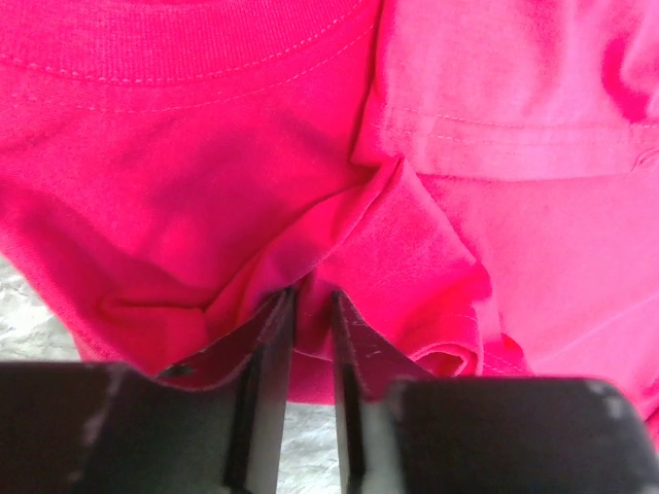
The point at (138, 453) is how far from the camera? 3.9 centimeters
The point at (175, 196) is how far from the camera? 11.8 centimeters
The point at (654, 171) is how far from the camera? 20.1 centimeters
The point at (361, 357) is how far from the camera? 8.4 centimeters
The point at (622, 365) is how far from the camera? 29.1 centimeters
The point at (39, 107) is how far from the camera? 9.3 centimeters
